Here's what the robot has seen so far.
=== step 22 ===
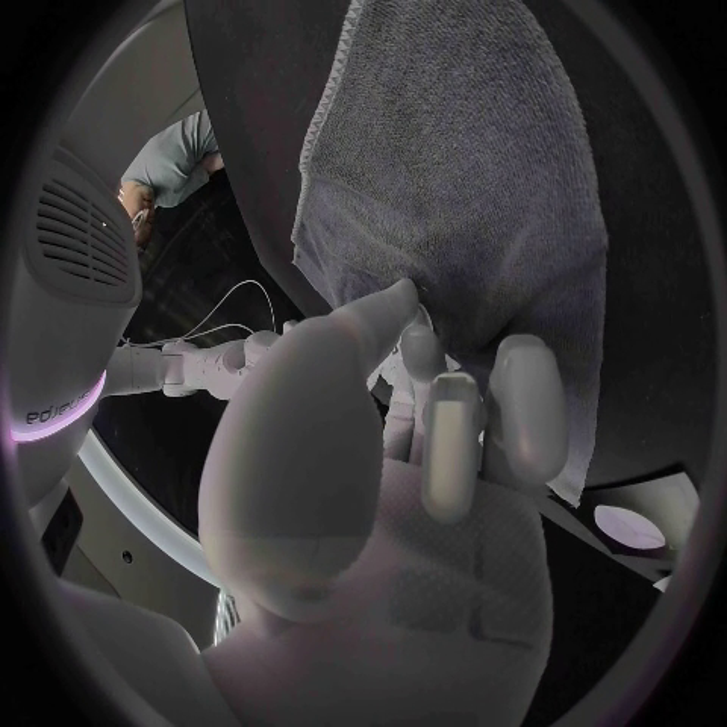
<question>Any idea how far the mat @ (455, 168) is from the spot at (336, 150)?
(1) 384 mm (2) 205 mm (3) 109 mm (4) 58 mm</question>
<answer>(4) 58 mm</answer>
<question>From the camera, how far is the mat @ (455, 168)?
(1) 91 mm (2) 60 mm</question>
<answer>(2) 60 mm</answer>
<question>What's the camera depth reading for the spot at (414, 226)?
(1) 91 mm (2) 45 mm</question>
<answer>(1) 91 mm</answer>
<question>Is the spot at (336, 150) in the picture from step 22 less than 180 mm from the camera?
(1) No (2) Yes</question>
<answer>(2) Yes</answer>
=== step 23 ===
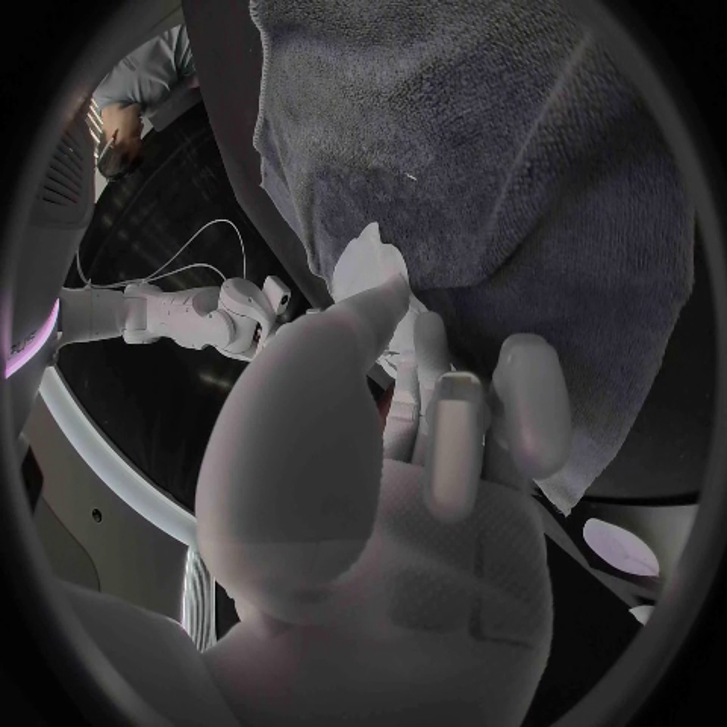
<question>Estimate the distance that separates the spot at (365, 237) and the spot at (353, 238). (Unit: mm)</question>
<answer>20 mm</answer>
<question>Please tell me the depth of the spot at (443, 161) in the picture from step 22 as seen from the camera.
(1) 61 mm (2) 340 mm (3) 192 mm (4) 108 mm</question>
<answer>(1) 61 mm</answer>
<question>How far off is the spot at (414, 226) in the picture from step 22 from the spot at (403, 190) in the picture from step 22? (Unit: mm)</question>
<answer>16 mm</answer>
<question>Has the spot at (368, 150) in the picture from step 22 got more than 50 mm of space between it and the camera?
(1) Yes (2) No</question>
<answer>(1) Yes</answer>
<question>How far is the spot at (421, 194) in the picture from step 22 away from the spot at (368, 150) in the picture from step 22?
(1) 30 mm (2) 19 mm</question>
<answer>(1) 30 mm</answer>
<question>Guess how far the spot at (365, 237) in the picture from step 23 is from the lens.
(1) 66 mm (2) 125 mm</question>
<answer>(2) 125 mm</answer>
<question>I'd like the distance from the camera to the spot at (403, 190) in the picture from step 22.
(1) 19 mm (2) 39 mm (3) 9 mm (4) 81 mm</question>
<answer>(4) 81 mm</answer>
